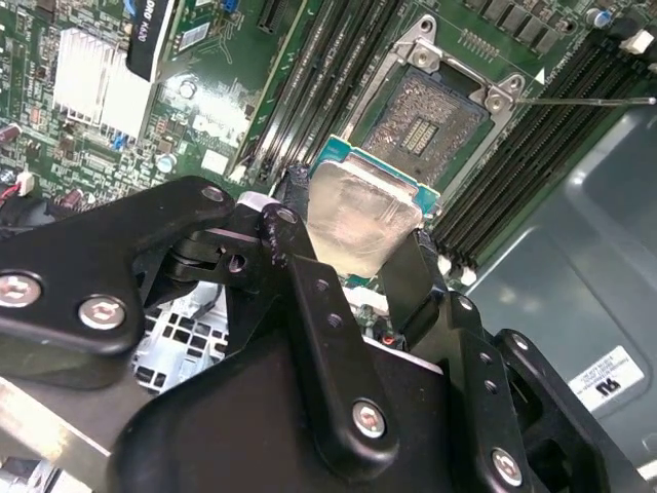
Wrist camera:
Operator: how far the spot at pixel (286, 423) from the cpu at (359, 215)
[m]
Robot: approx 0.093 m
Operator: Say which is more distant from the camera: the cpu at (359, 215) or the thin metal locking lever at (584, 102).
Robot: The thin metal locking lever, by depth.
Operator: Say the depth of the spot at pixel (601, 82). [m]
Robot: Roughly 0.205 m from the viewpoint.
